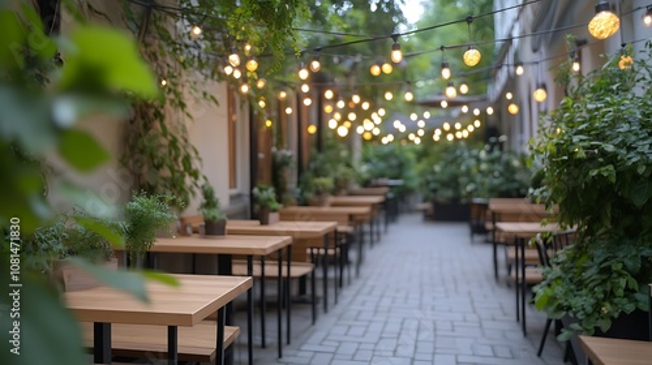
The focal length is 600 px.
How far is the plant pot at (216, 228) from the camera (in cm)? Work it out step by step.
Endpoints: (204, 227), (225, 227)
Physical span: about 15.0 cm
Span in pixels = 225 - 204 = 21 px
Depth = focal length * physical span / span in pixels = 600 * 15.0 / 21 = 428.6 cm
